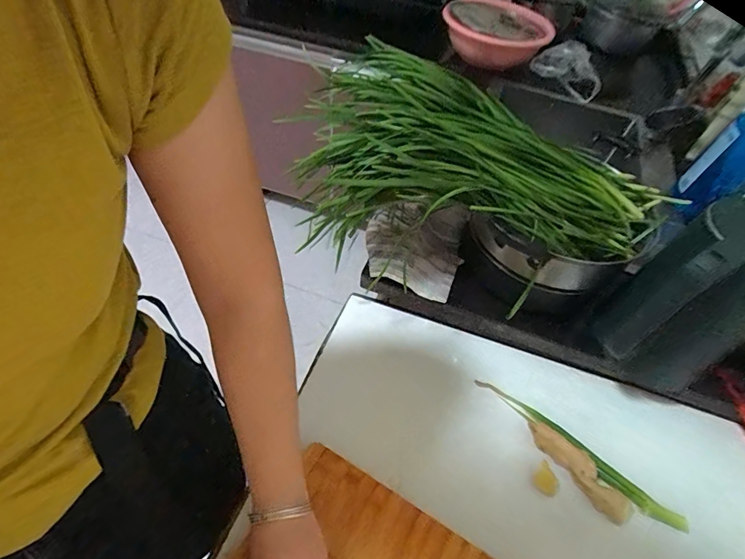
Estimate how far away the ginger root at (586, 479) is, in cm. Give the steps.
Edges: (527, 419), (625, 522)
Actual size ≈ 17.8 cm
Size in pixels = sqrt((625 - 527)^2 + (522 - 419)^2) = 142 px
Focal length ≈ 420 px
Distance from the camera = focal length * actual size / size in pixels = 420 * 17.8 / 142 = 52.6 cm
